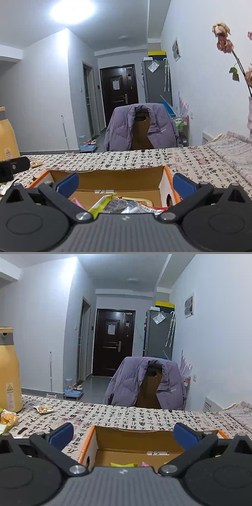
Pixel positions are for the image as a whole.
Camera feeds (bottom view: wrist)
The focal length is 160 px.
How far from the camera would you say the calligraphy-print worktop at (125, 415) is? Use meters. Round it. 0.57 m.
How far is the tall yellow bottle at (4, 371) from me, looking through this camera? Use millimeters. 415 mm.
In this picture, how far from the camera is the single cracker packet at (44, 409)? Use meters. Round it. 0.52 m.
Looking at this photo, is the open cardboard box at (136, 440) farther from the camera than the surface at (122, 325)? No.
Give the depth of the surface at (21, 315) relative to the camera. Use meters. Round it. 2.37 m.
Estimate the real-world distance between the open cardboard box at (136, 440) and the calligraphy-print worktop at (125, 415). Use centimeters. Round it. 22 cm.
